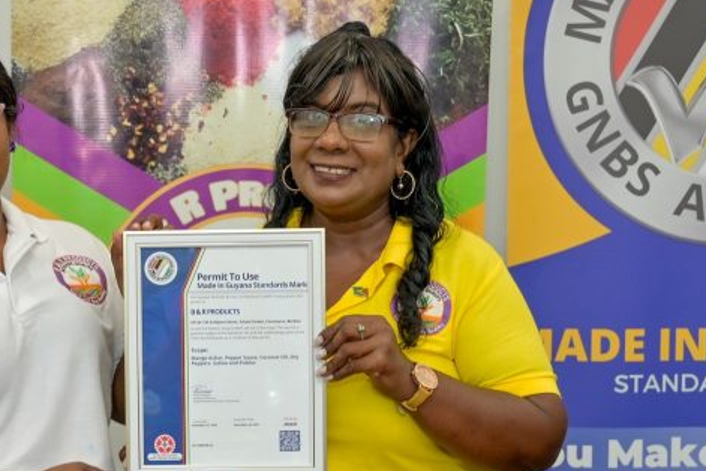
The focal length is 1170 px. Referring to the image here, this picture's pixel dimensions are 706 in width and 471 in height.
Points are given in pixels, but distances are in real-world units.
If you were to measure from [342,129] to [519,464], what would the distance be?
0.67 m

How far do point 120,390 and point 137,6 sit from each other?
124cm

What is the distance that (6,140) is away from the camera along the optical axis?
203cm

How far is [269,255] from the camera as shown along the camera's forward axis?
1.96 m

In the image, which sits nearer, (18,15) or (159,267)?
(159,267)

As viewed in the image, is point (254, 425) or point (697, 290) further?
point (697, 290)

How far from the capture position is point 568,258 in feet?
10.6

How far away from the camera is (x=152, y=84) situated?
3.09 m

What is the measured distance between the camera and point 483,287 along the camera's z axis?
215 cm

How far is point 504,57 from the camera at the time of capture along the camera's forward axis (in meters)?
3.28

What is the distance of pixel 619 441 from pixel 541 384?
48.8 inches

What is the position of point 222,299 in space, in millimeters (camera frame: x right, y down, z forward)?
(-217, 106, 1941)

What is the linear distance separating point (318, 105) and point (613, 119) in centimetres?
132

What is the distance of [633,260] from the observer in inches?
128

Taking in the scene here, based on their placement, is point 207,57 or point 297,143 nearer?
point 297,143

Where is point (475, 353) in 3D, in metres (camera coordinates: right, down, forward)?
(0.22, 0.21, 2.11)

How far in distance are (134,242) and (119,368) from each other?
0.39 meters

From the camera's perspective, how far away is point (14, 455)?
187 cm

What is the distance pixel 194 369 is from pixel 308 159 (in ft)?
1.52

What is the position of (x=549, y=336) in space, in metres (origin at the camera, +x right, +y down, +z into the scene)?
(0.52, 0.27, 3.22)

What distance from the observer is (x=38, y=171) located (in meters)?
3.06
